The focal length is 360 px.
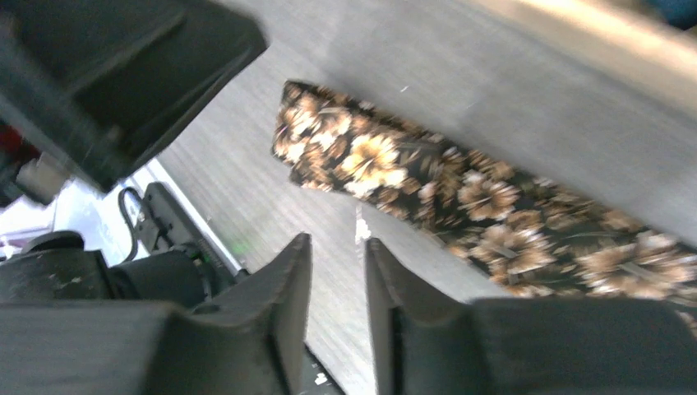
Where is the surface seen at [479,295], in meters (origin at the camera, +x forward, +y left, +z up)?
(0.178, -0.068, -0.047)

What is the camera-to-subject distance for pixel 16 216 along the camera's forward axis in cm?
49.4

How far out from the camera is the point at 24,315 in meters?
0.033

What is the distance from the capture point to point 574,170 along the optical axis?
14.7 cm

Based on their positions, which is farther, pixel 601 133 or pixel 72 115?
pixel 601 133

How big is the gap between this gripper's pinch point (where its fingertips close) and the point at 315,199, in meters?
0.085

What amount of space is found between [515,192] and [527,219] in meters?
0.013

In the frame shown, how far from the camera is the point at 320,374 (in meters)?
0.248

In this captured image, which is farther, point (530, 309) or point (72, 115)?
point (72, 115)

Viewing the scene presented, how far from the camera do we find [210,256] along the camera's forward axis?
0.294m

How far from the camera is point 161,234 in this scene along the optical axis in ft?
1.068

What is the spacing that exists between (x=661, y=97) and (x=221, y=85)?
0.520 feet

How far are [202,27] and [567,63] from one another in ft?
0.464

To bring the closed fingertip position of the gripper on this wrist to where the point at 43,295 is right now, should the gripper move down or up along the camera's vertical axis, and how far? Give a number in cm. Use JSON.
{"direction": "down", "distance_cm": 3.4}

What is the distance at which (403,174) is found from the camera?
16.5 cm

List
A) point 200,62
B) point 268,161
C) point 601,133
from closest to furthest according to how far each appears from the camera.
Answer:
point 200,62 < point 601,133 < point 268,161

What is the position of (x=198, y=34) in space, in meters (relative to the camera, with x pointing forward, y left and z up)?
(0.118, 0.049, 0.056)

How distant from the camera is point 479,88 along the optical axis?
0.164m

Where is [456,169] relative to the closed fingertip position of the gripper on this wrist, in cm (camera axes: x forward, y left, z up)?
(1.8, -5.6, 3.4)

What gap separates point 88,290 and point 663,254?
284 millimetres

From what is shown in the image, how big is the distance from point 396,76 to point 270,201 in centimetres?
12.4

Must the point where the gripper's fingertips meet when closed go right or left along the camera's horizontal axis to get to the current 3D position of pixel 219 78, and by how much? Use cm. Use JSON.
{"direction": "left", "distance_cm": 4.1}

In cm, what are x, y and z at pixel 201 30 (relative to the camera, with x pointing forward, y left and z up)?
(11.9, 4.8, 5.8)

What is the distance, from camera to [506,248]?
6.13 inches

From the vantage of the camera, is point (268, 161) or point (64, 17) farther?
point (268, 161)

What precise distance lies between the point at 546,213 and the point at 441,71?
0.269ft

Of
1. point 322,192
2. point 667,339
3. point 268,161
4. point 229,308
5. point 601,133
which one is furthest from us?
point 268,161
